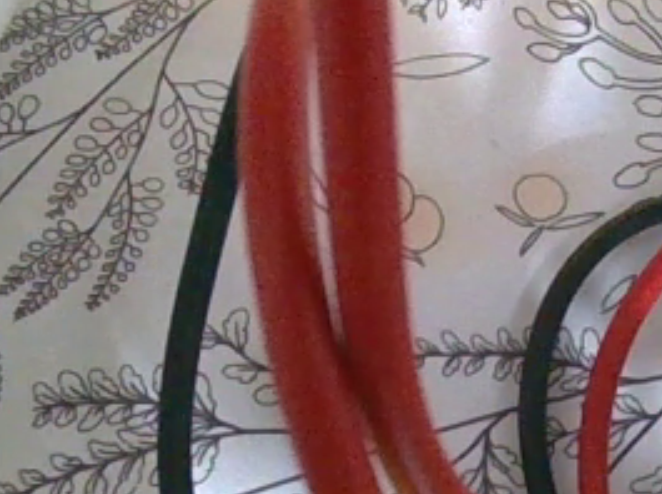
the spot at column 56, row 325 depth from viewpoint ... 114 millimetres.
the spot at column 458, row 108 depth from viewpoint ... 128 millimetres.
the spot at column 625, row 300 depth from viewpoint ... 111 millimetres.
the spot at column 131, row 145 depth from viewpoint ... 125 millimetres.
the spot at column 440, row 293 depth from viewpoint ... 116 millimetres.
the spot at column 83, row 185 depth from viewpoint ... 122 millimetres.
